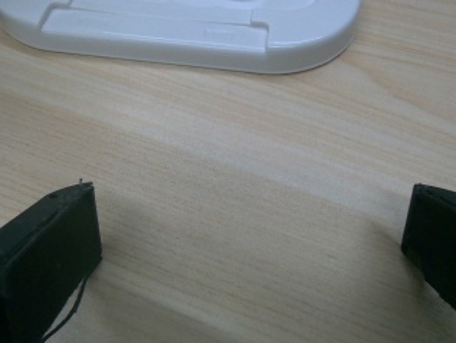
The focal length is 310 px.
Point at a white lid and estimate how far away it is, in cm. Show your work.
Pixel: (263, 36)
Edges: (13, 36), (353, 36)
Span in pixels = 353 - 13 = 340 px
Real span ~ 14.6 cm
Distance = focal length * real span / span in pixels = 310 * 14.6 / 340 = 13.3 cm
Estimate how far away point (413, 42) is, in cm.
13.9
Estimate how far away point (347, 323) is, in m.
0.088
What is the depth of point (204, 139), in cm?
11.6
